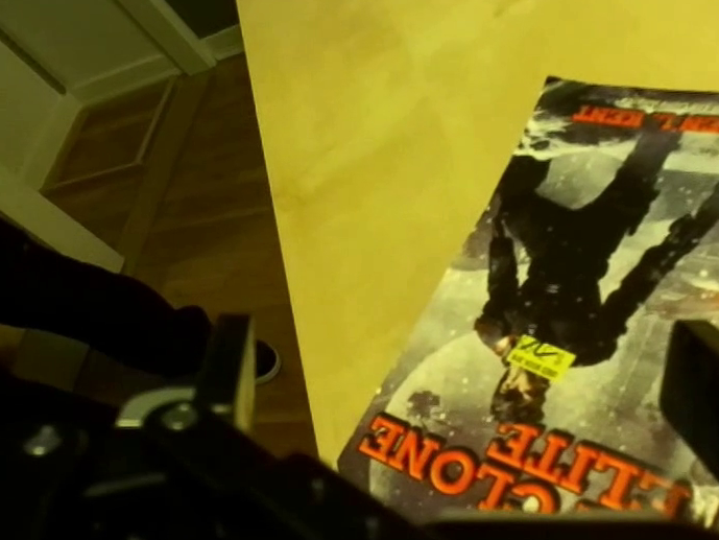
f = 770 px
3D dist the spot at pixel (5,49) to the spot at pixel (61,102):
28 cm
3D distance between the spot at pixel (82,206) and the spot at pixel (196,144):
49 cm
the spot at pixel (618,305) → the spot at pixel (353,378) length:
11 cm
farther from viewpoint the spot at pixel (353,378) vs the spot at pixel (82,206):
The spot at pixel (82,206)
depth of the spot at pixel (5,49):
271 cm
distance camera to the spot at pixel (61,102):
290 cm
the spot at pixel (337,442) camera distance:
29 cm
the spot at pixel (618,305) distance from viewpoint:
23 cm
